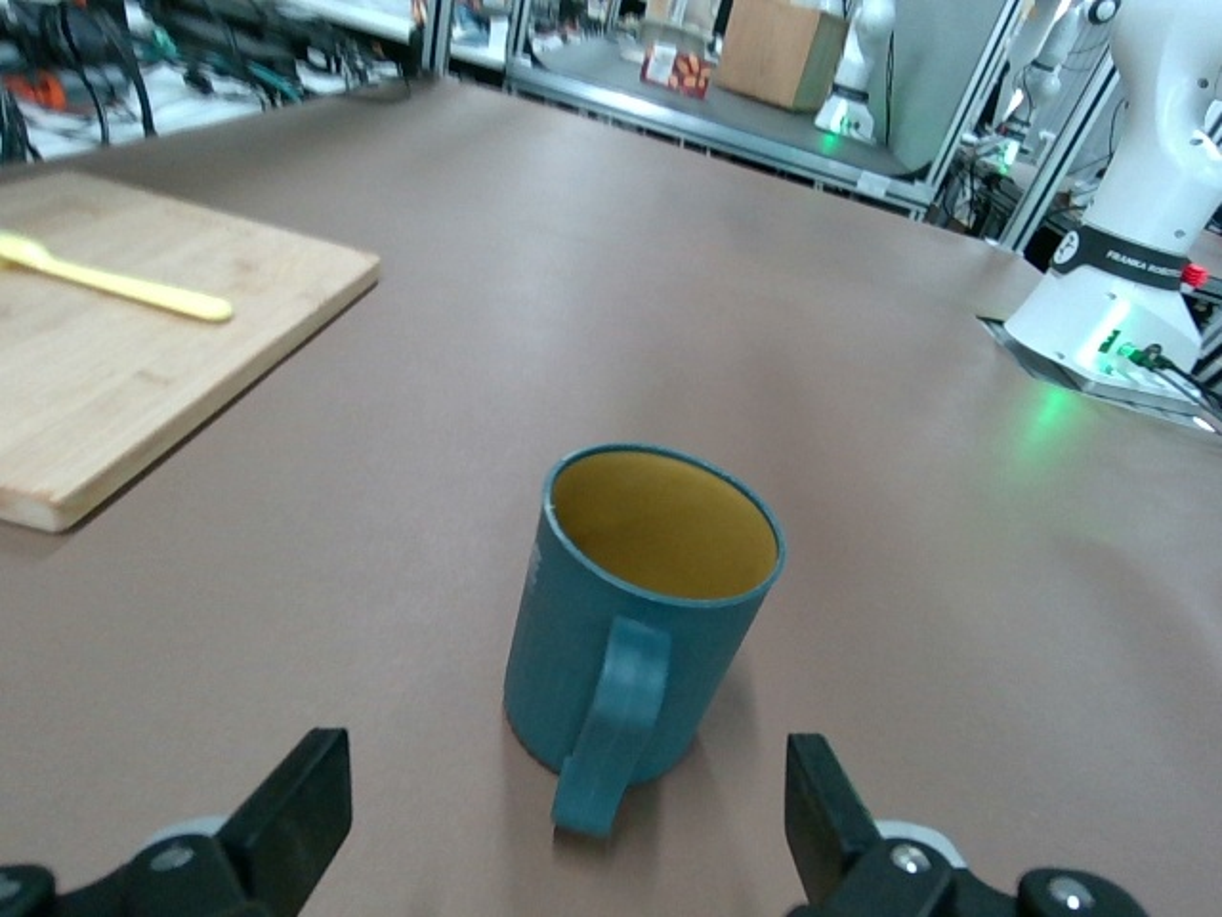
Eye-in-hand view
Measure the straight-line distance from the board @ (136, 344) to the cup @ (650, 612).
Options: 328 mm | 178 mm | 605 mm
328 mm

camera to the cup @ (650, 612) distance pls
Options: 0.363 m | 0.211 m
0.211 m

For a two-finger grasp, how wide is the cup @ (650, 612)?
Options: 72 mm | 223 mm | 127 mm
72 mm

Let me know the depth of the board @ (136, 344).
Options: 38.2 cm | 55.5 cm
38.2 cm

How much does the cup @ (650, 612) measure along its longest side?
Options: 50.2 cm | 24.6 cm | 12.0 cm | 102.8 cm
12.0 cm

